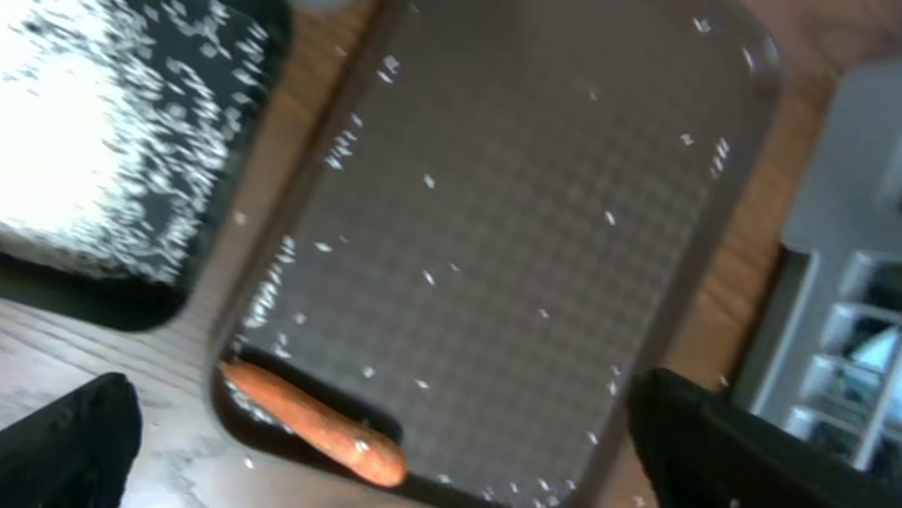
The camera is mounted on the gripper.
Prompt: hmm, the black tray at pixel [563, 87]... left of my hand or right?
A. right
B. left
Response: A

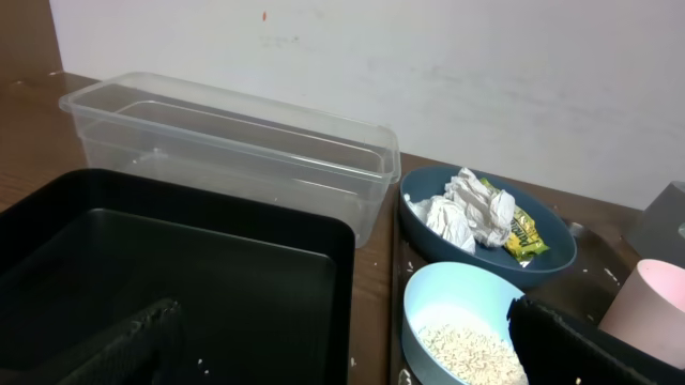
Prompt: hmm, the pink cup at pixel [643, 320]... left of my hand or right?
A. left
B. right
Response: B

